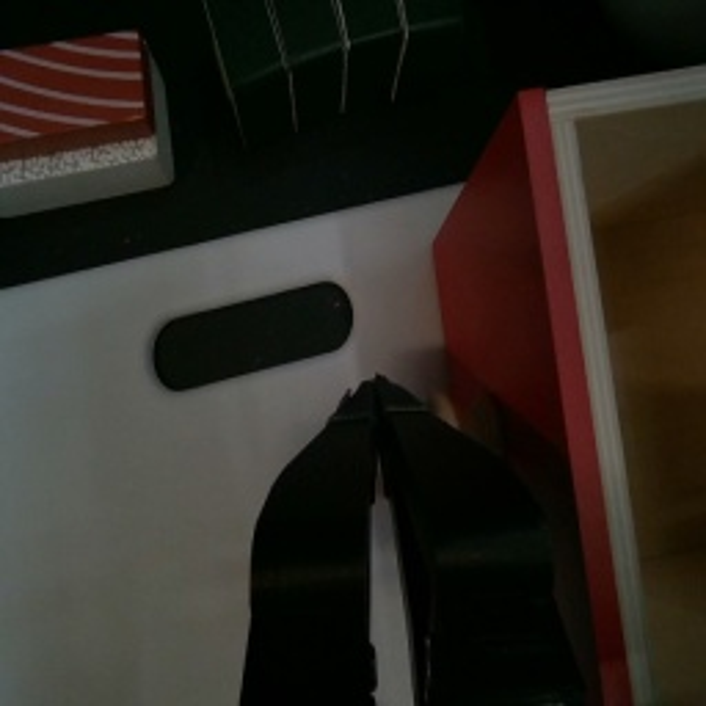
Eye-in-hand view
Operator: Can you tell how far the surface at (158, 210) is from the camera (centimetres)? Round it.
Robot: approximately 17 centimetres
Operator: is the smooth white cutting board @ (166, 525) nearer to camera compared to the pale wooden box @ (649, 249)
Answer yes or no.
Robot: yes
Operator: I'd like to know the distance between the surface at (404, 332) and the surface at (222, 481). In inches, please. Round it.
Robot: approximately 3 inches
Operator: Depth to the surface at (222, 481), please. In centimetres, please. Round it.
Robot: approximately 17 centimetres
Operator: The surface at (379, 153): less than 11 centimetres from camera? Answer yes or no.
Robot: no
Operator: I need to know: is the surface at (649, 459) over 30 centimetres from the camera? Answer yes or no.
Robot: no
